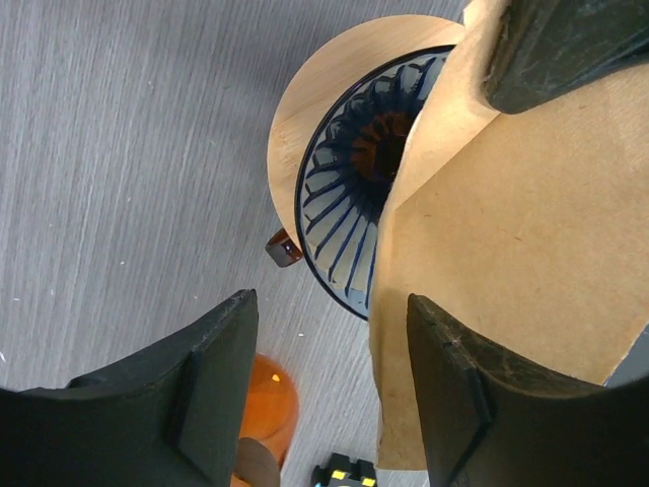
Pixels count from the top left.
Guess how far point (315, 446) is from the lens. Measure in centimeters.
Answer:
35
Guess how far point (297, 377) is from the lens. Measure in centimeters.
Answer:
33
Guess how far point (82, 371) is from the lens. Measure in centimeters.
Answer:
32
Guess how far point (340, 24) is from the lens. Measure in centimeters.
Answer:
26
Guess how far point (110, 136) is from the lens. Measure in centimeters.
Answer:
27
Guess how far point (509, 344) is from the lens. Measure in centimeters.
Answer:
13
